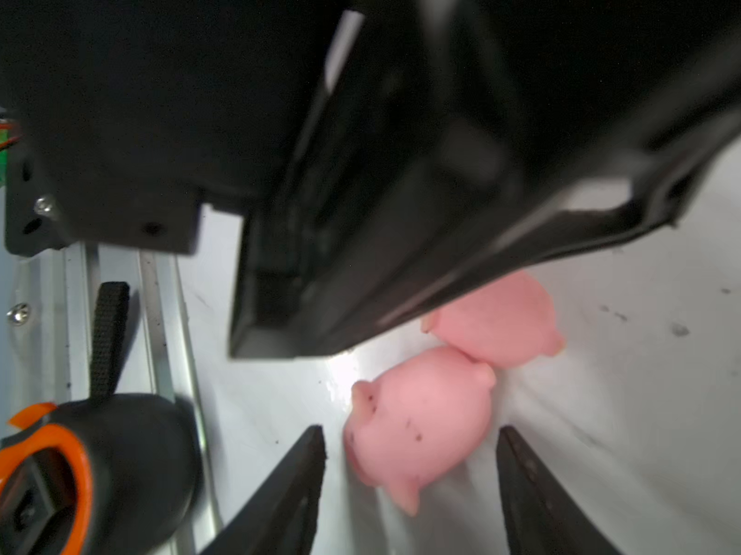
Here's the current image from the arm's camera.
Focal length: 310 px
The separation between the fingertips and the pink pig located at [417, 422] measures 0.016 m.
